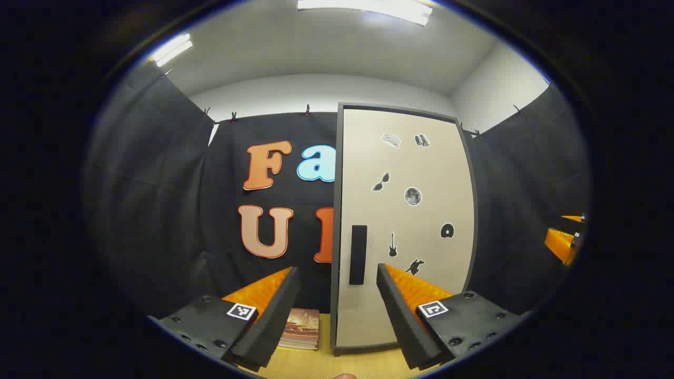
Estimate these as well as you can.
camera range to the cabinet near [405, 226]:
0.34m
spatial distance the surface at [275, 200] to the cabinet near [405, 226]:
0.64m
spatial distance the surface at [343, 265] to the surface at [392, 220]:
0.15m
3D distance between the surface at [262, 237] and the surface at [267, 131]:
0.69m
